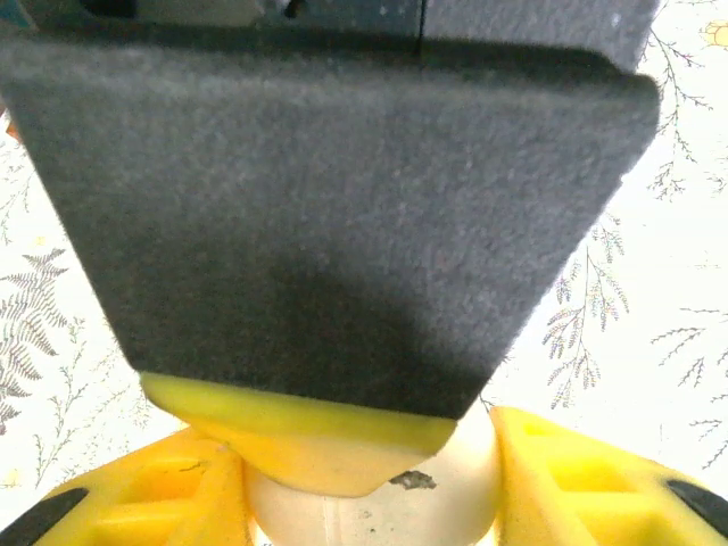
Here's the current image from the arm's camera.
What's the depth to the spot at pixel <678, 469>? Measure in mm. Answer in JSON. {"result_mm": 174}
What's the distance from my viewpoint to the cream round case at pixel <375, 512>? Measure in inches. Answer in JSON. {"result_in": 2.6}
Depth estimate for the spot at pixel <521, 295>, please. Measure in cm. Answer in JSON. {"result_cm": 4.2}
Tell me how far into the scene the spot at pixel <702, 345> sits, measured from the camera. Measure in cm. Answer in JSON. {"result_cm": 18.6}
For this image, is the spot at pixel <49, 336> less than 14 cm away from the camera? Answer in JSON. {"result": false}
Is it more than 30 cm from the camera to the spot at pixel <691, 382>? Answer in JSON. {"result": false}
